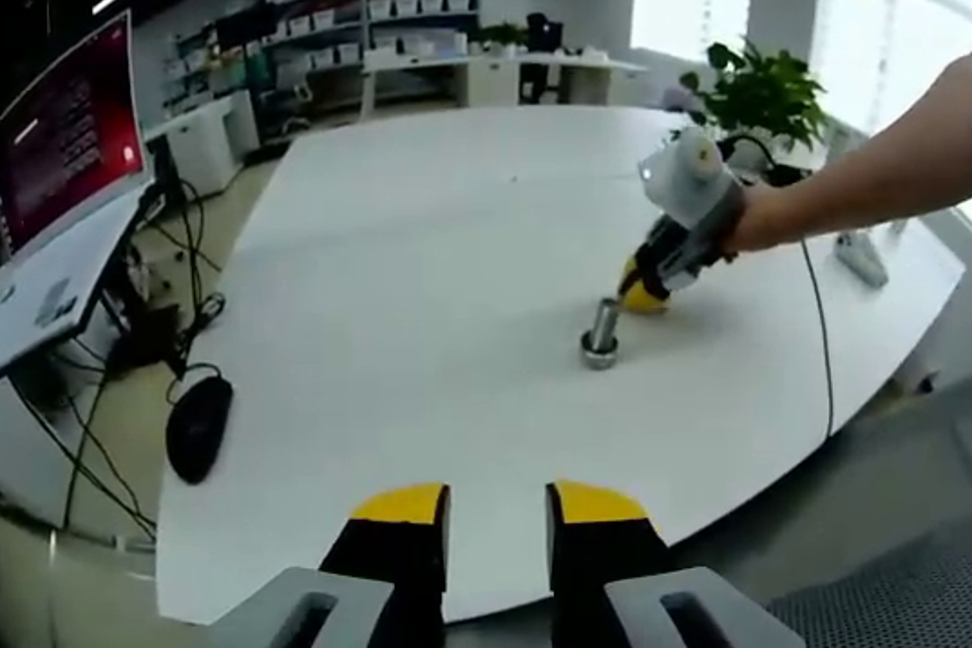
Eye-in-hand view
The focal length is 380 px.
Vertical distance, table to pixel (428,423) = 0.0 cm
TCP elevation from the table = 15.2 cm
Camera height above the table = 27.4 cm
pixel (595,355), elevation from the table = 1.7 cm
